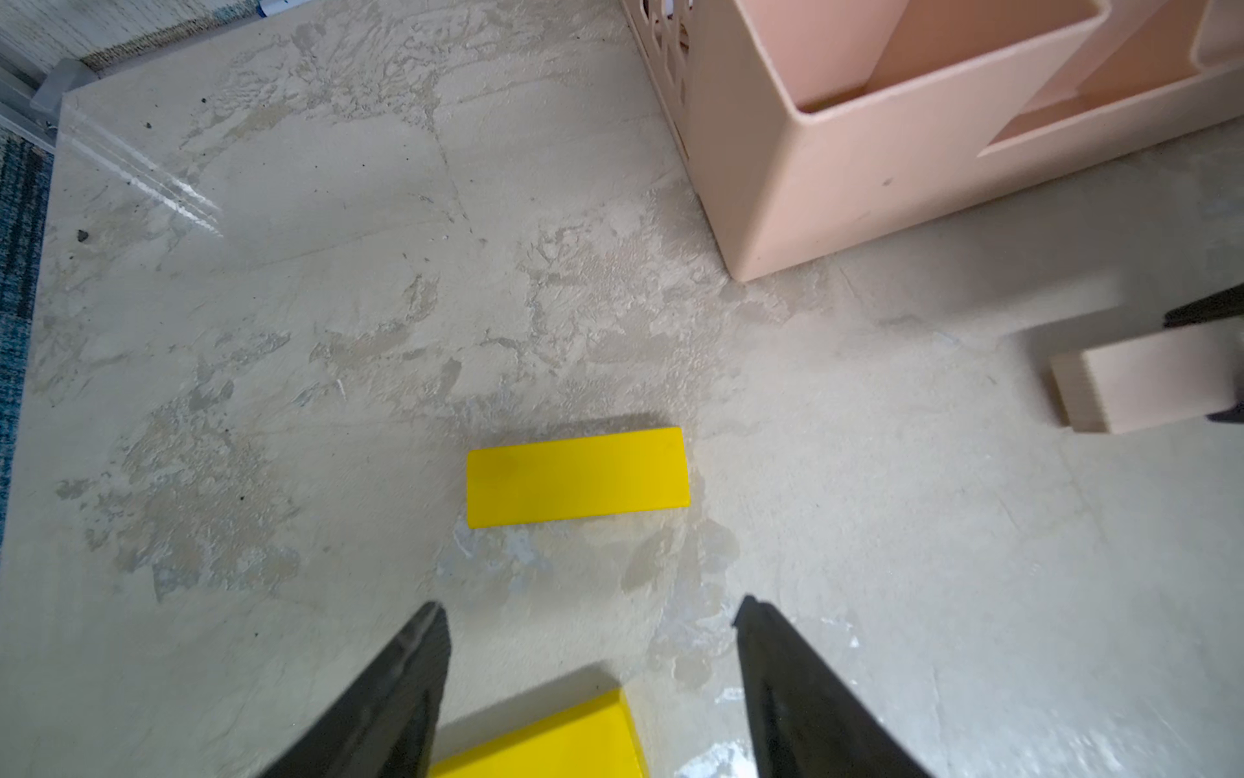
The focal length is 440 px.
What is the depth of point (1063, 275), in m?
0.185
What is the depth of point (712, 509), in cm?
18.1
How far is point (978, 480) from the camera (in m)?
0.170
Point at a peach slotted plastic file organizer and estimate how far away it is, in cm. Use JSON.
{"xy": [857, 117], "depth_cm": 11.5}
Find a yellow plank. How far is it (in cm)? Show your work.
Location: (606, 474)
Edge pixels: (467, 489), (686, 466)
Size in pixels = sqrt((686 - 467)^2 + (489 - 466)^2) = 220 px
Real size: about 9.0 cm
Distance from the camera = focal length * real size / size in pixels = 440 * 9.0 / 220 = 18.0 cm
